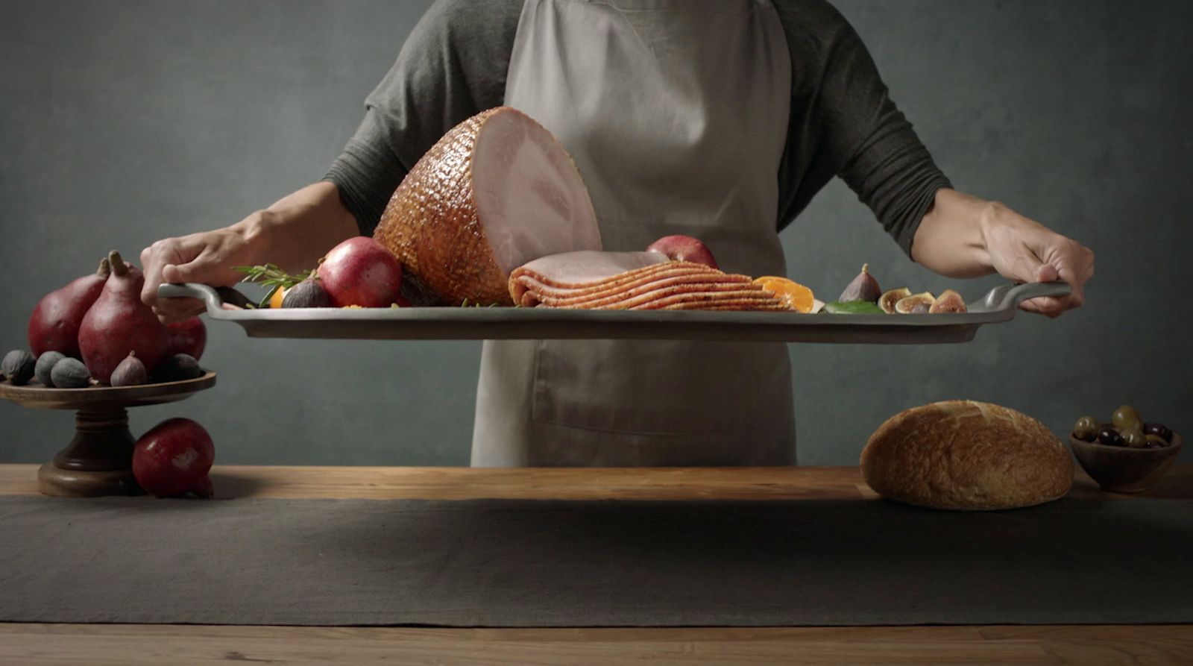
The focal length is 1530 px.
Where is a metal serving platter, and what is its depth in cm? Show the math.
Position in the image: (608, 325)
Opposite edges: (165, 296), (1067, 289)
Size in the image = √((1067 - 165)² + (296 - 289)²) = 902 px
True size ≈ 74.2 cm
Depth = focal length × true size / size in the image = 1530 × 74.2 / 902 = 125.9 cm
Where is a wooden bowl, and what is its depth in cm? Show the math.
Position in the image: (1124, 463)
Opposite edges: (1077, 461), (1172, 465)
Size in the image = √((1172 - 1077)² + (465 - 461)²) = 95 px
True size ≈ 9.7 cm
Depth = focal length × true size / size in the image = 1530 × 9.7 / 95 = 156.2 cm
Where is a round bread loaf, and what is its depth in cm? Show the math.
Position in the image: (966, 457)
Opposite edges: (862, 453), (1071, 462)
Size in the image = √((1071 - 862)² + (462 - 453)²) = 209 px
True size ≈ 20.6 cm
Depth = focal length × true size / size in the image = 1530 × 20.6 / 209 = 150.8 cm
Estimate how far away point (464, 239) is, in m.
1.391
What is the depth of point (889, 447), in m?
1.528
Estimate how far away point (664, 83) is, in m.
1.850
